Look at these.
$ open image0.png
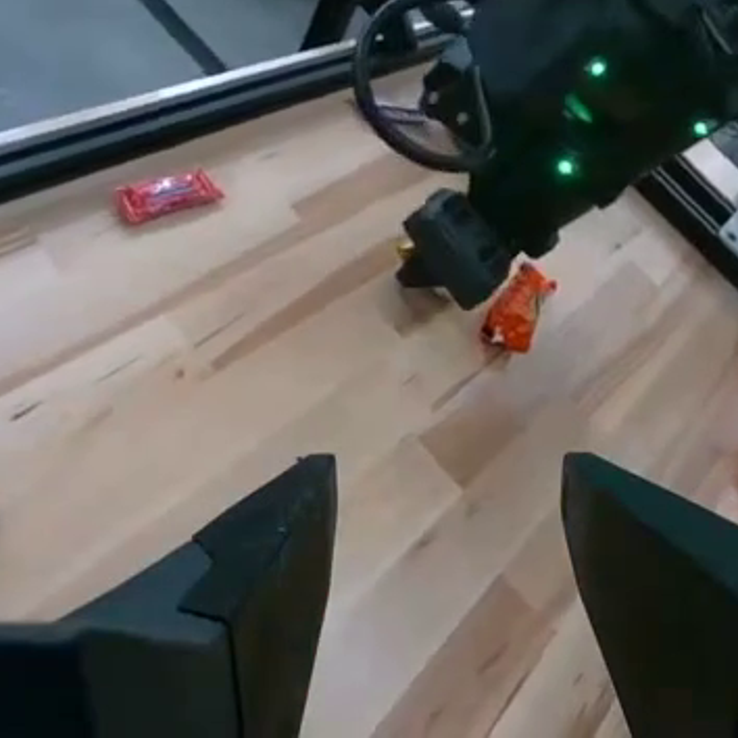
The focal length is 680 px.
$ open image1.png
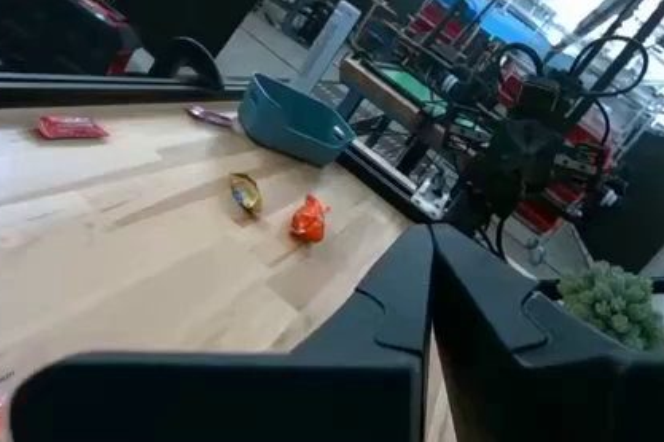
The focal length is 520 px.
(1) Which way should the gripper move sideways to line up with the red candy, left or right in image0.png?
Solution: left
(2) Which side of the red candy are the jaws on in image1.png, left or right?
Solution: right
